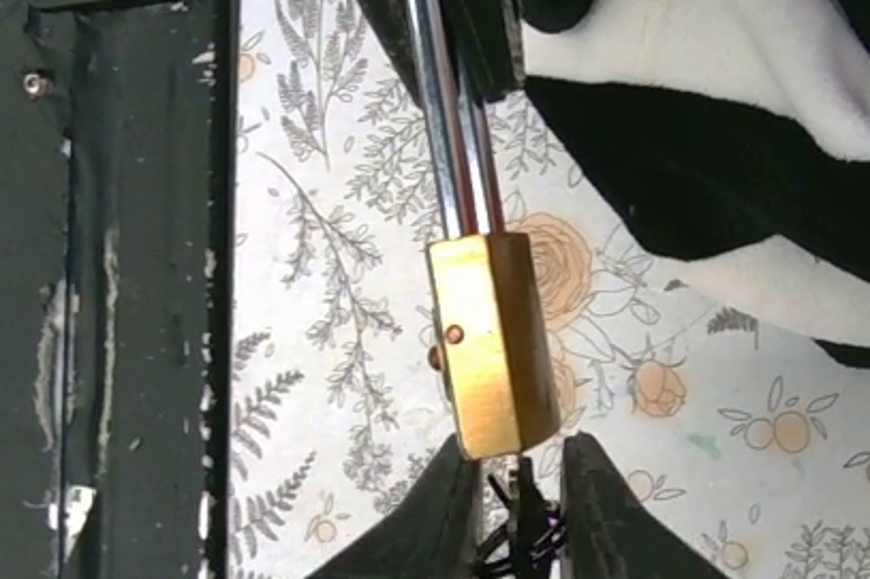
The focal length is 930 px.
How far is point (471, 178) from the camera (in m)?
0.112
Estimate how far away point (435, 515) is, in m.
0.105
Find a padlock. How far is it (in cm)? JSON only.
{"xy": [484, 280], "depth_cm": 10.6}
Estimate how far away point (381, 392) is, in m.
0.323
